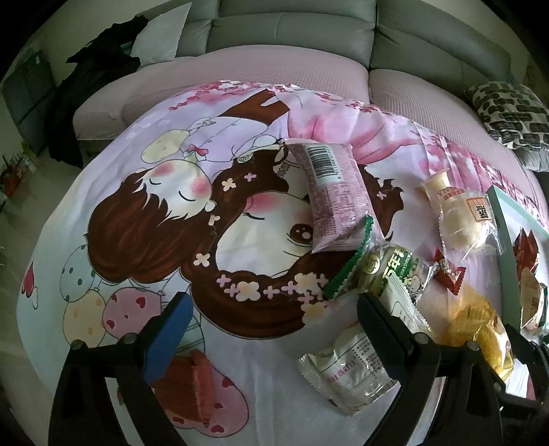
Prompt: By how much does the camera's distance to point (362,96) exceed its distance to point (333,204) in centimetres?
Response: 23.4 centimeters more distance.

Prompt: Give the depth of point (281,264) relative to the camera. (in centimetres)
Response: Roughly 15.2 centimeters.

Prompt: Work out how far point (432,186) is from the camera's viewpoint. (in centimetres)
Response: Approximately 16.1 centimeters.

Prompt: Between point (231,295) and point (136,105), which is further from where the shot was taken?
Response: The more distant is point (136,105).

